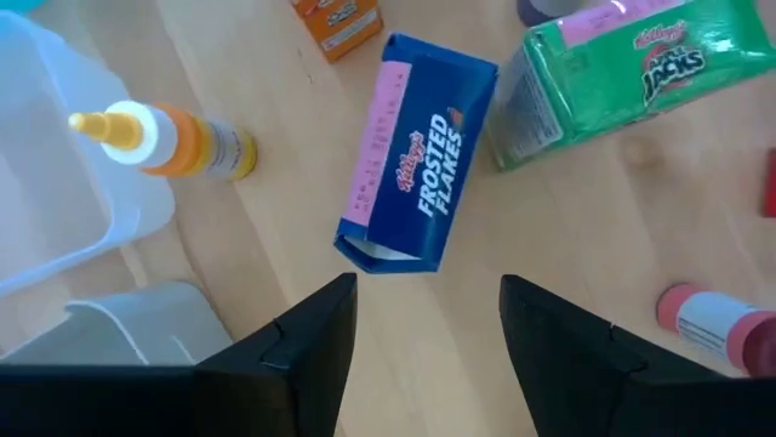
What is the projected distance from the fingertips to the pink-capped bottle at pixel (715, 317) along the approach direction? Tell me briefly.

0.080 m in the pointing direction.

how far from the orange carton at pixel (338, 23) are the gripper tips right now
Tell me briefly.

I'd put it at 0.163 m.

If I'm the end effector, what's the offset to the yellow-capped orange bottle at pixel (170, 140) from my fingertips? Tell me briefly.

Approximately 0.108 m left, 0.031 m up and 0.077 m forward.

In the wrist view, how should the gripper be shifted to sit in line with the pink-capped bottle at pixel (715, 317)? Tell me briefly.

0.161 m right and 0.062 m down, then it's aligned.

